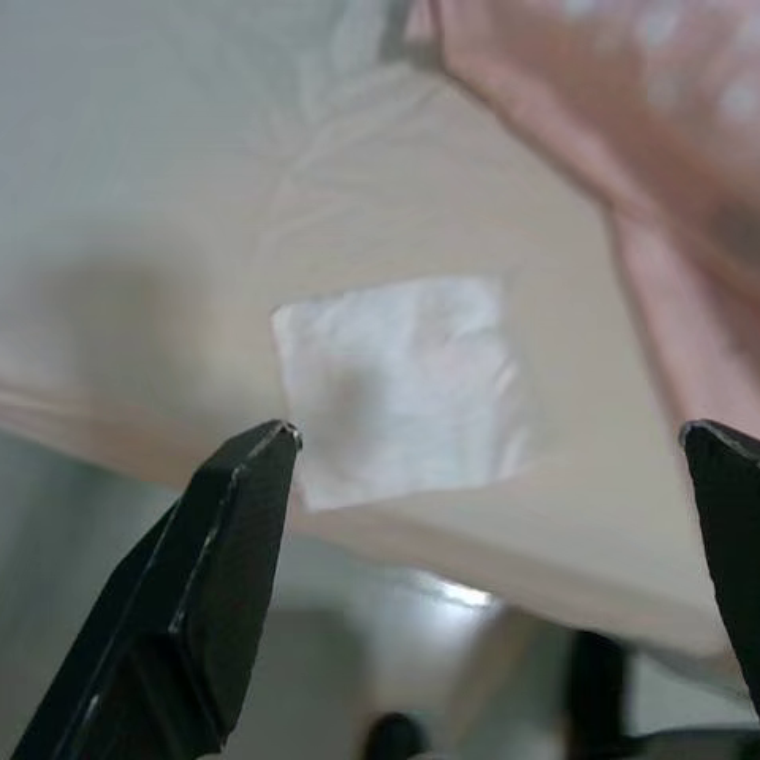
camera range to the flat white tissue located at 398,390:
0.28 metres
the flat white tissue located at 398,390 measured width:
0.10 metres
